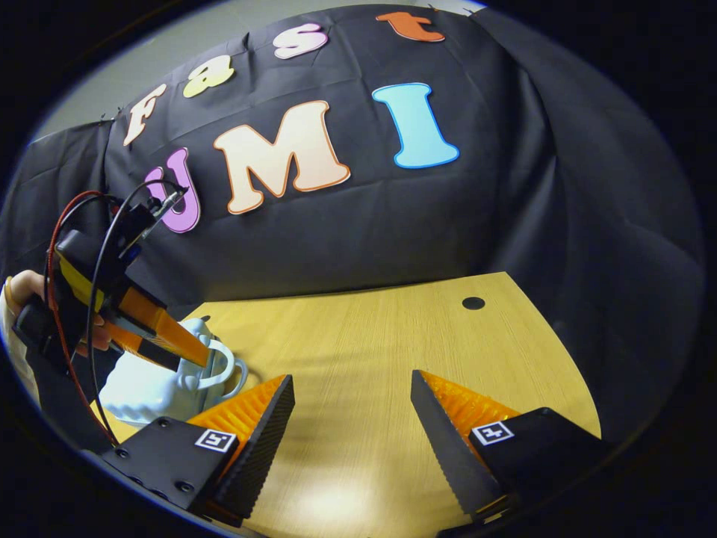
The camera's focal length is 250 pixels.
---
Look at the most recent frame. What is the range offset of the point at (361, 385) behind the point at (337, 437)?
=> 3.9 inches
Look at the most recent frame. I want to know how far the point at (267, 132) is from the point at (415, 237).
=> 21.1 inches
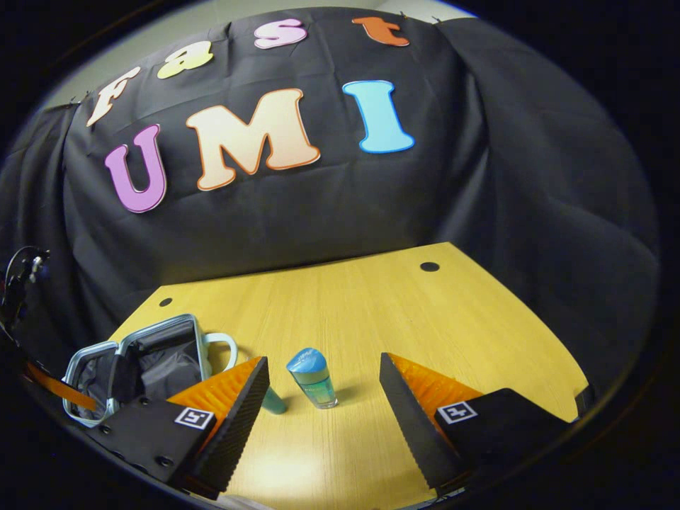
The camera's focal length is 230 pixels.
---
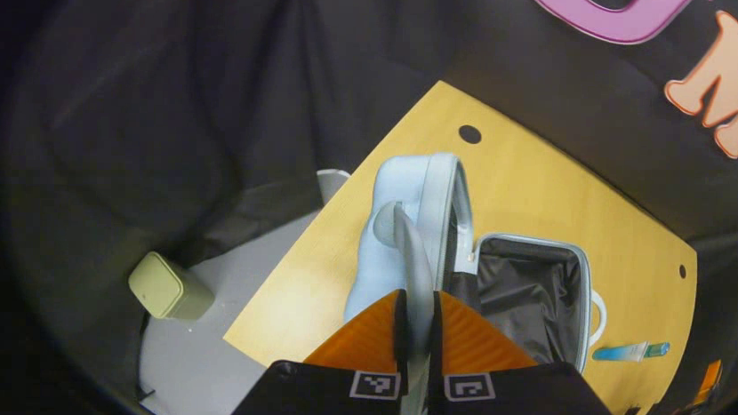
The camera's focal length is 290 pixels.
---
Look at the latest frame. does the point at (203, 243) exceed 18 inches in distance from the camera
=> Yes
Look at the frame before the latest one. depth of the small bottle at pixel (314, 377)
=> 7.3 inches
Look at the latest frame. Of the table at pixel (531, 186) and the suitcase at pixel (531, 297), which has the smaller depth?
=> The suitcase
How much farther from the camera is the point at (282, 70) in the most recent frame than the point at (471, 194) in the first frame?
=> 3.9 inches
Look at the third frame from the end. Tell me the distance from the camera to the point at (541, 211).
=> 21.4 inches
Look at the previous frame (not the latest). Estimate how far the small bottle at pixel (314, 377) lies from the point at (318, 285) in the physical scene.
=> 16.6 inches
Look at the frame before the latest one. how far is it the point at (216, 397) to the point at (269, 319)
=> 17.0 inches
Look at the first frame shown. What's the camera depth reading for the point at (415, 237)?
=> 24.3 inches
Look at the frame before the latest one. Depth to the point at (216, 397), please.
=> 3.1 inches
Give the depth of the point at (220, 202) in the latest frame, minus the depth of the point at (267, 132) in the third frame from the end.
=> 12.3 inches
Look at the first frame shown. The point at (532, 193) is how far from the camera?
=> 21.0 inches
